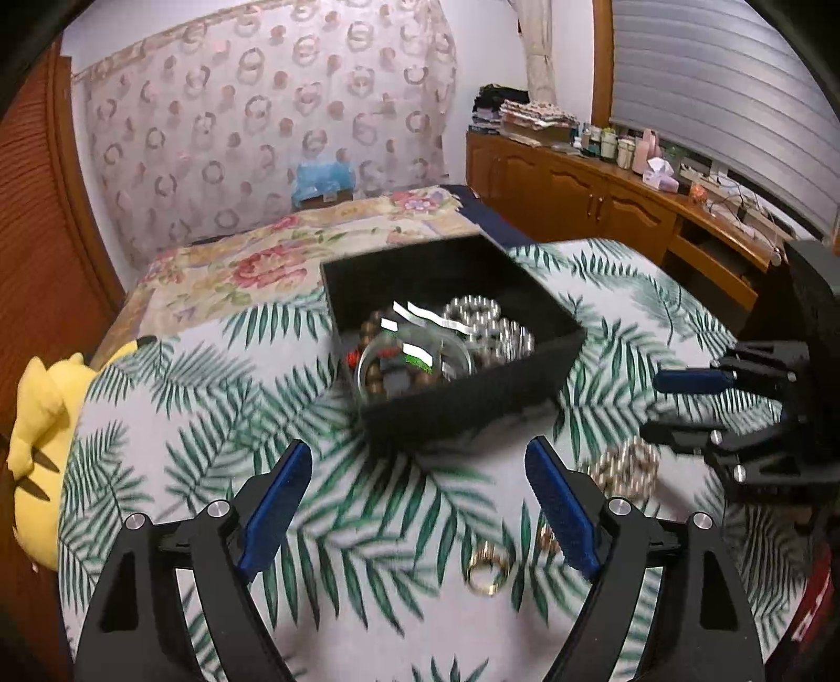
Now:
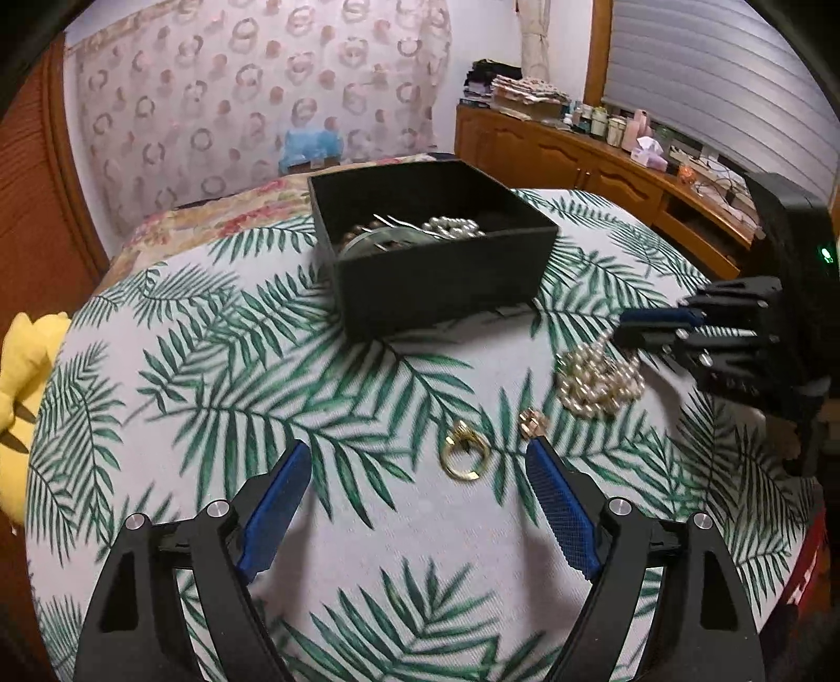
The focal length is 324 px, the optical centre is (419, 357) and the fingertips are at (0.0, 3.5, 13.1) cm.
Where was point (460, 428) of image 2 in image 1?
[483, 550]
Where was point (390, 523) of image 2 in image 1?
[419, 629]
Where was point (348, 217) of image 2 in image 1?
[363, 296]
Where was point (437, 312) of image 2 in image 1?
[461, 425]
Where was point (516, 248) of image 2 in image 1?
[541, 360]
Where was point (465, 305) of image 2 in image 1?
[489, 409]
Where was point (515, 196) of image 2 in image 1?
[539, 280]
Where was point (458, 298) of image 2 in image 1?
[481, 404]
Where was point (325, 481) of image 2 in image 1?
[360, 595]
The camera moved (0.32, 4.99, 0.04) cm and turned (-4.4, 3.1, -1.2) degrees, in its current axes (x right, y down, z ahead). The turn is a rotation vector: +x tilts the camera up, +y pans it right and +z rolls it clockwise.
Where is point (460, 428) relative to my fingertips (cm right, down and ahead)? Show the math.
Match in image 1: (483, 550)
Lens distortion: too large to triangulate
Depth ~ 14.5 cm
Right of the camera = (x - centre x) * depth / focal length = (460 - 419) * 14.5 / 324 = 1.8 cm
Down from the camera = (y - centre y) * depth / focal length = (428 - 357) * 14.5 / 324 = 3.2 cm
From the fingertips = (right, down, depth) - fingertips = (1.8, 3.2, 14.5) - (0.0, 3.5, 13.1) = (1.8, -0.3, 1.4) cm
Between the fingers? maybe
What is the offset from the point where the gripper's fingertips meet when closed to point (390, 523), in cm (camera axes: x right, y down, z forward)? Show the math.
Match in image 1: (419, 629)
Lens distortion: too large to triangulate
Depth ~ 11.7 cm
Right of the camera ~ -1.2 cm
Down from the camera ~ 6.6 cm
From the fingertips = (right, down, depth) - fingertips = (-1.2, 6.6, 11.7) - (0.0, 3.5, 13.1) = (-1.2, 3.1, -1.4) cm
Between the fingers? no
